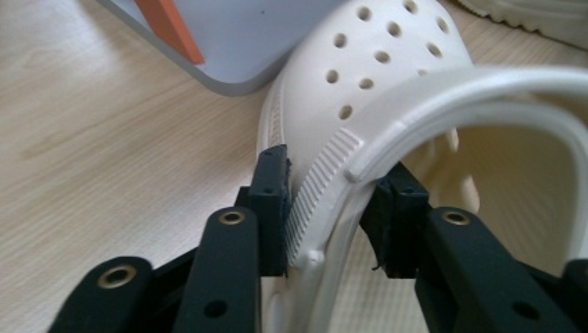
The clog @ (387, 104) lies at a distance from the heel strap @ (486, 86) of about 24 millimeters.
The heel strap @ (486, 86) has a depth from the camera of 76 millimeters.
The clog @ (387, 104) lies at roughly 83 millimeters from the camera.
The surface at (229, 183) has a depth from the camera of 163 millimeters.
Of the pair the surface at (477, 110) and the surface at (189, 201), the one farther out is the surface at (189, 201).
Along the camera's viewing axis, the surface at (493, 218) is 141 millimeters out.
A string stretched from the surface at (45, 246) to the surface at (291, 224) would measure 124 millimeters.
